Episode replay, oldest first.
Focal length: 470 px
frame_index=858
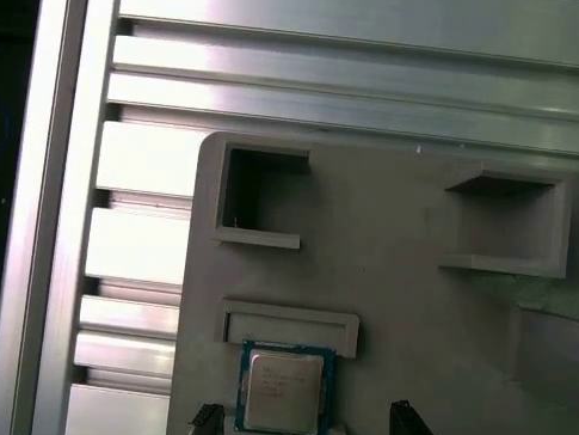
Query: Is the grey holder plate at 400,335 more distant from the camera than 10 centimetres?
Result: yes
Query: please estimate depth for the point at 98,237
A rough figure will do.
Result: 21 centimetres
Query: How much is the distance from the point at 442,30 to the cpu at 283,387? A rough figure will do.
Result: 17 centimetres
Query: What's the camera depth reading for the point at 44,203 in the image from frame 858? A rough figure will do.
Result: 21 centimetres
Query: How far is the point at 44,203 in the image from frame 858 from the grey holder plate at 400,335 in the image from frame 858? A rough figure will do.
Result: 17 centimetres
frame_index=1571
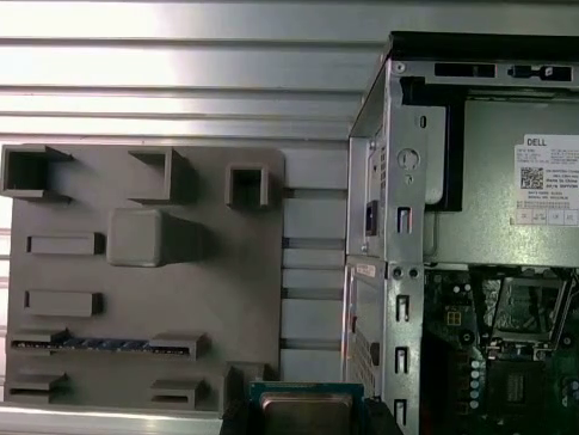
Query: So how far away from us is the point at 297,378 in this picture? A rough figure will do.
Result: 37 centimetres
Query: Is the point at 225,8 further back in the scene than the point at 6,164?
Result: yes
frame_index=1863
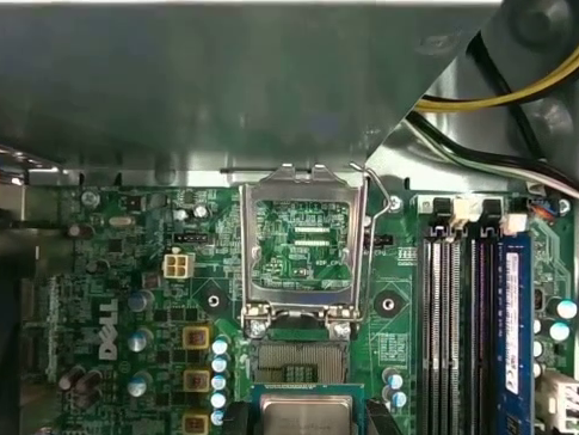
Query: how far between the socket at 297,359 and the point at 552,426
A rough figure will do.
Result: 10 centimetres
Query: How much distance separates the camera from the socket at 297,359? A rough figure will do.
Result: 20 centimetres
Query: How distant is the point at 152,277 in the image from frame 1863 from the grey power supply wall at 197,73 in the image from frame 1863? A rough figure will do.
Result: 13 centimetres
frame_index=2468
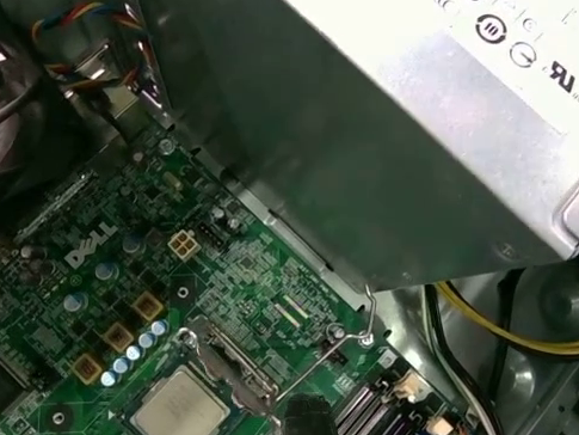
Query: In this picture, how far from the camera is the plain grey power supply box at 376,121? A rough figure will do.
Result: 10 centimetres
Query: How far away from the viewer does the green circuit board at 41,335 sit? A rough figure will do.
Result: 21 centimetres
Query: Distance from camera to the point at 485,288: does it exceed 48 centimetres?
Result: no
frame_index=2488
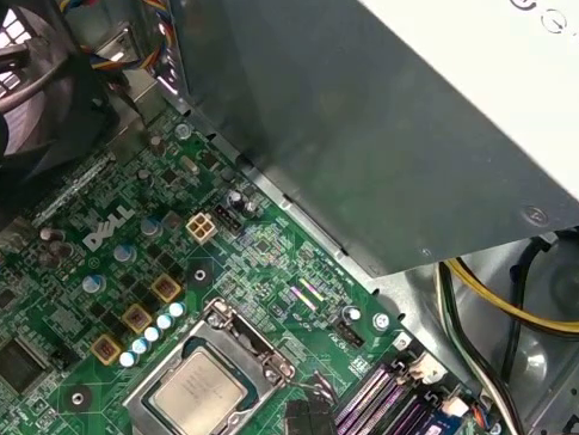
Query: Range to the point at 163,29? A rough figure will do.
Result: 18 centimetres
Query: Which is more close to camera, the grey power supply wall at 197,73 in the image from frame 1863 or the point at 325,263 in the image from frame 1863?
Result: the grey power supply wall at 197,73 in the image from frame 1863
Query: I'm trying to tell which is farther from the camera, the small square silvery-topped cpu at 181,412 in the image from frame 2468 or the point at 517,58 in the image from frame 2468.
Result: the small square silvery-topped cpu at 181,412 in the image from frame 2468
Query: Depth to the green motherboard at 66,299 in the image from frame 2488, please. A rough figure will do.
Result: 21 centimetres
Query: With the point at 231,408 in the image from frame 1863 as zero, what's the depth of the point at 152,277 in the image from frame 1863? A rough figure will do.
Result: 6 centimetres
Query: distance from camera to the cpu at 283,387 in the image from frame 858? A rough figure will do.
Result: 19 centimetres
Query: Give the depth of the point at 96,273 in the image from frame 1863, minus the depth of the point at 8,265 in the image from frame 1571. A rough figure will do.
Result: -17 centimetres
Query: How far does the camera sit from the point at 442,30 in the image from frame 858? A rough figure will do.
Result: 22 centimetres
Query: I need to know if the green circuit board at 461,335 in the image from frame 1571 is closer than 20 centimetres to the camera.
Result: no
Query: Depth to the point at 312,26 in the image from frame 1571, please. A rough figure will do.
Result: 39 centimetres
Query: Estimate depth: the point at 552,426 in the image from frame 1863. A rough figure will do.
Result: 18 centimetres
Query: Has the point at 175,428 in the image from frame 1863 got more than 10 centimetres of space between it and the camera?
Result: yes
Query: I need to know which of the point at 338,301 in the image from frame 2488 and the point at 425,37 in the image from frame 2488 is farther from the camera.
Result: the point at 338,301 in the image from frame 2488
